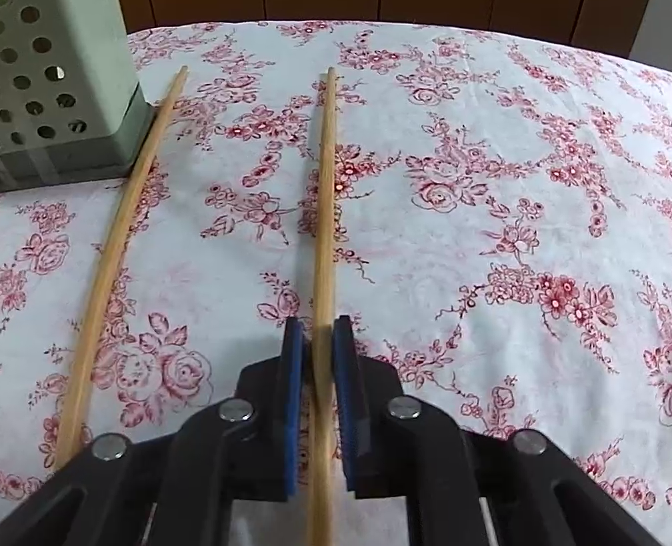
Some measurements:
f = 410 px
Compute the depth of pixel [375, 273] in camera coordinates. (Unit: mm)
146 mm.
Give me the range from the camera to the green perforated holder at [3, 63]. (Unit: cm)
10.5 cm.
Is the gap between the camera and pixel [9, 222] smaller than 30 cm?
Yes.
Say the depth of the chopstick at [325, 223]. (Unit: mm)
153 mm.
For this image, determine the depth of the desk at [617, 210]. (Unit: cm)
17.0 cm.
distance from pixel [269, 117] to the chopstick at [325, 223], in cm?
7.5 cm.
